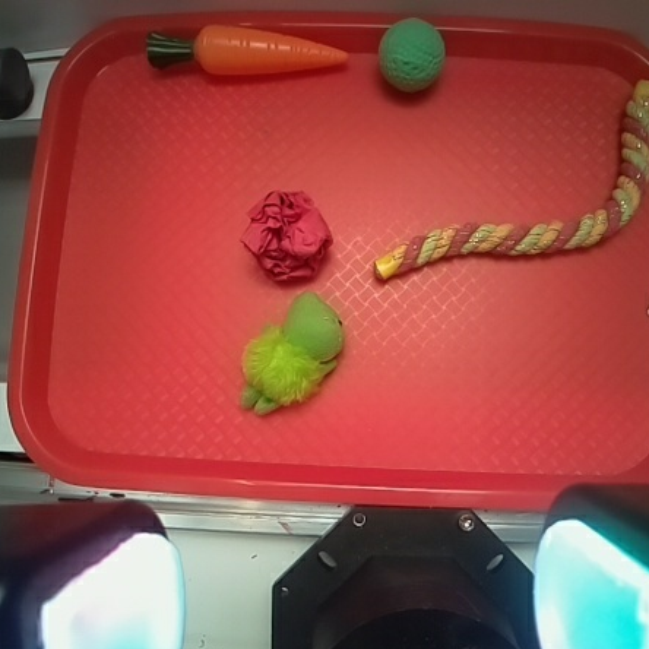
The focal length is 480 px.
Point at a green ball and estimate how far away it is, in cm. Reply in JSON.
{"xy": [411, 54], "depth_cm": 28.5}
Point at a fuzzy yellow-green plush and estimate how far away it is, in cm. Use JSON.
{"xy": [293, 355], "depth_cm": 27.2}
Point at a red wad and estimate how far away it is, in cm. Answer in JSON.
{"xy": [287, 236], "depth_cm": 27.3}
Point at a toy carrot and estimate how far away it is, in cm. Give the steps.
Pixel: (255, 50)
Endpoints: (146, 44), (346, 58)
Size in the image = sqrt((346 - 146)**2 + (58 - 44)**2) = 200 px
Actual size ~ 13.1 cm
Distance from the camera = focal length * actual size / size in the image = 480 * 13.1 / 200 = 31.4 cm
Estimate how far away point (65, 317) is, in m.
0.297
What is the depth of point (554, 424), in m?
0.283
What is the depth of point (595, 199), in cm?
29.5
